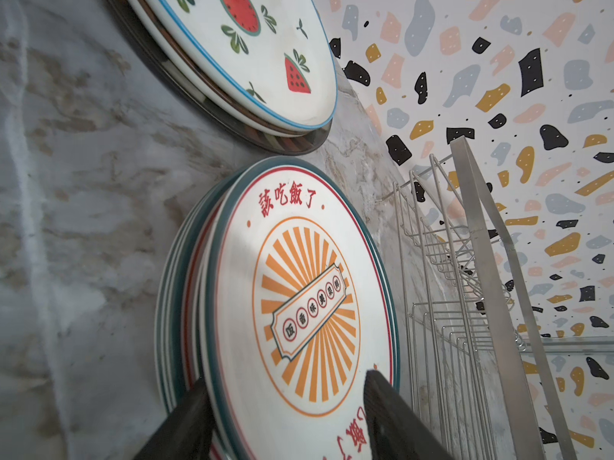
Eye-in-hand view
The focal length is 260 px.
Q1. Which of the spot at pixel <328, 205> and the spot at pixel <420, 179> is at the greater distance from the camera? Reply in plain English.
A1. It would be the spot at pixel <420, 179>.

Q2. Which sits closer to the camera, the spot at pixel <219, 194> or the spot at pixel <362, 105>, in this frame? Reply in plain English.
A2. The spot at pixel <219, 194> is closer to the camera.

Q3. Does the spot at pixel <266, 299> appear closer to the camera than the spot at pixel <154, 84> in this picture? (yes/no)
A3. yes

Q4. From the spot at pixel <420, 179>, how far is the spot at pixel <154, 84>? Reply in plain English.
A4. The distance is about 498 mm.

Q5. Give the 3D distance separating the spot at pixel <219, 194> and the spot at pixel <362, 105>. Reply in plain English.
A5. It's about 423 mm.

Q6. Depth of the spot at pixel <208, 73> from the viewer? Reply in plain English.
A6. That's 142 mm.

